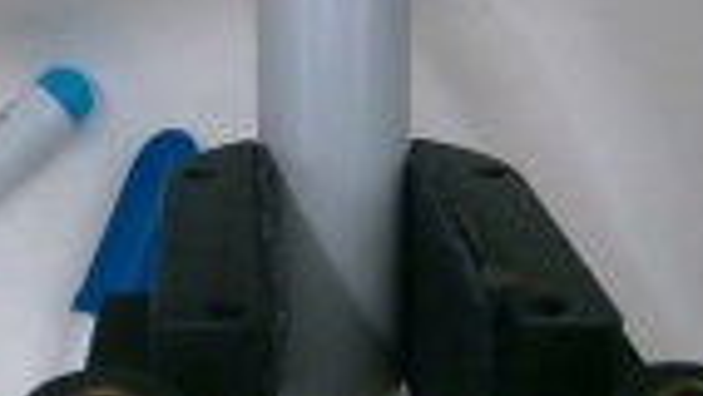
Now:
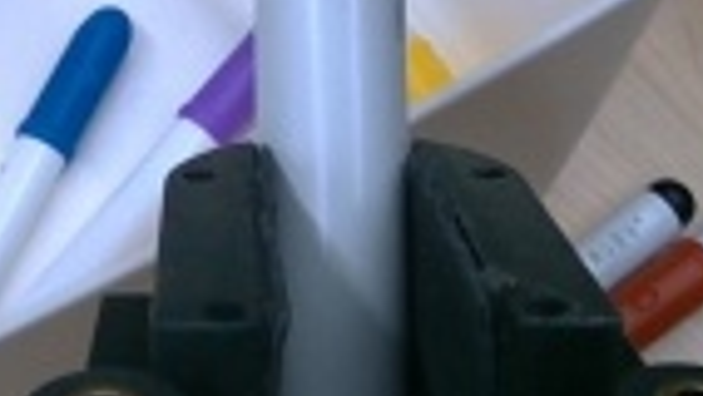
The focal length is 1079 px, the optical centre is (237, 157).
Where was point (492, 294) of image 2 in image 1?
on the gripper
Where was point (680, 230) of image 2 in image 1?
out of view
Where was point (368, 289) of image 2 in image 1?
moved
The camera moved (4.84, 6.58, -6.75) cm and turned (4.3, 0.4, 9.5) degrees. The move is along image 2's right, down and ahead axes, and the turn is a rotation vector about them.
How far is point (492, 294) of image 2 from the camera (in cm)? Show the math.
In image 1: it moves with the camera, so can't triangulate
Depth by eye: about 7.8 cm
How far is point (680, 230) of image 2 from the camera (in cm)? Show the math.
In image 1: out of view, so can't triangulate
Depth by eye: about 28.1 cm
